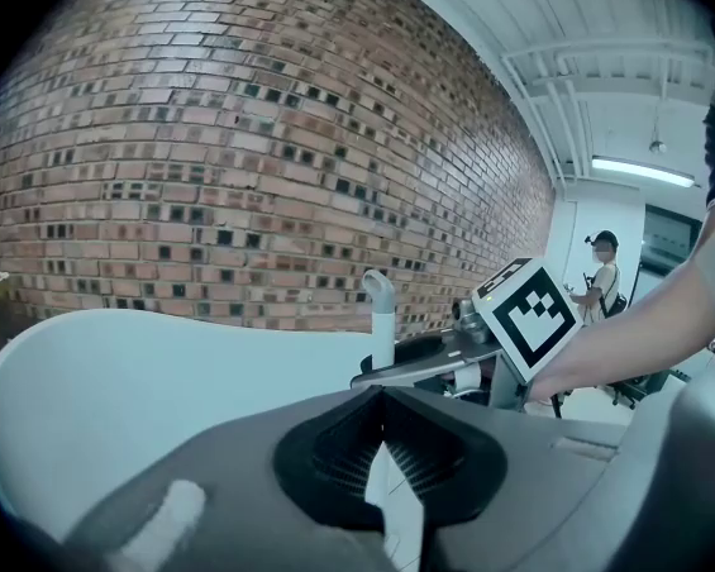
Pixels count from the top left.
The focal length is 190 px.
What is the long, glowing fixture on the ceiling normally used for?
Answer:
It is normally used to illuminate the room.
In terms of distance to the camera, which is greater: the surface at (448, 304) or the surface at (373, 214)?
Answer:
Probably the surface at (448, 304).
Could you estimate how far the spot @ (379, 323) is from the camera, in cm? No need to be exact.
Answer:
Depth: 17 cm.
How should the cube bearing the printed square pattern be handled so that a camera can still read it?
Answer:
It should be held without covering or smudging the printed pattern.
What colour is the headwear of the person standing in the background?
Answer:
Black or very dark
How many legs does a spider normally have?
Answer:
Eight legs
